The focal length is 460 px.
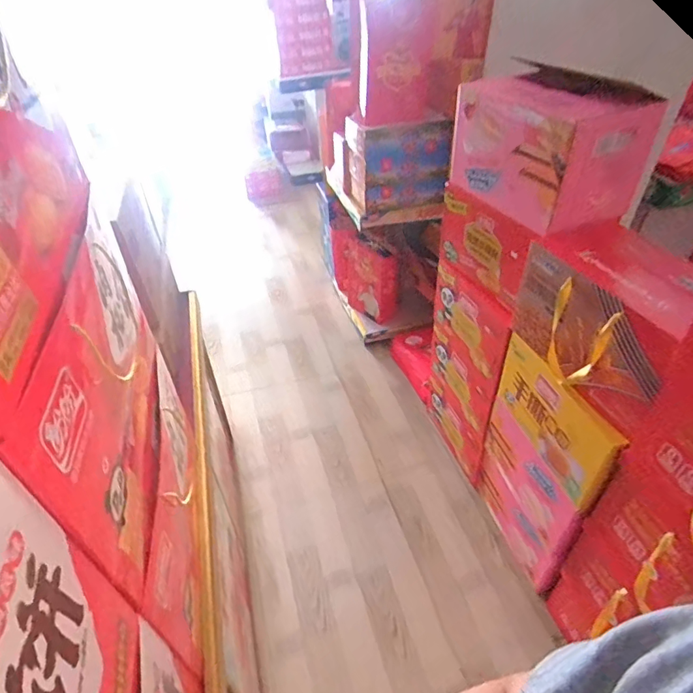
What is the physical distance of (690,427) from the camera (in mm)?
701

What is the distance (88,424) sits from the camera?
433 millimetres

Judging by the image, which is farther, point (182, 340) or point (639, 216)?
point (639, 216)

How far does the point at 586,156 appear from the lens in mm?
1012

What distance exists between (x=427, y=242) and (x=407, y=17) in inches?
32.51

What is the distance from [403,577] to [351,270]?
1306mm

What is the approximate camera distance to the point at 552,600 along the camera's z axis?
125.6 centimetres

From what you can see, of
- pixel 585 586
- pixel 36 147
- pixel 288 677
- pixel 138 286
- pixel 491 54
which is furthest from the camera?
pixel 491 54

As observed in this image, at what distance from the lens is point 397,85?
1538mm

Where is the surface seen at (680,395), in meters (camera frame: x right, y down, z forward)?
(0.516, 0.075, 0.712)

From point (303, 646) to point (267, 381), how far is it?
1.16m

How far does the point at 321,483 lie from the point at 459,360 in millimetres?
697

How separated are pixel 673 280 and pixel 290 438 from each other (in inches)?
55.78

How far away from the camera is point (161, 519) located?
0.61 meters

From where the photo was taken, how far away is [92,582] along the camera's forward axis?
402mm

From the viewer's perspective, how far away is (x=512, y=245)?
42.33 inches

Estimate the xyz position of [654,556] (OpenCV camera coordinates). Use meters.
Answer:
(0.564, 0.385, 0.846)

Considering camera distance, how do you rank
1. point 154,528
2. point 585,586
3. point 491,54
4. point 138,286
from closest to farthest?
point 154,528 → point 138,286 → point 585,586 → point 491,54

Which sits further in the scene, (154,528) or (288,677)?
(288,677)

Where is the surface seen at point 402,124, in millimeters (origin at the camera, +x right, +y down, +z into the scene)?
(195, -764, 1590)

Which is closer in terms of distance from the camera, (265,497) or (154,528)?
(154,528)

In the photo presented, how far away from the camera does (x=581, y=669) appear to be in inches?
10.20

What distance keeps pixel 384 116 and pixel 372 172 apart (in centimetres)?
19.0
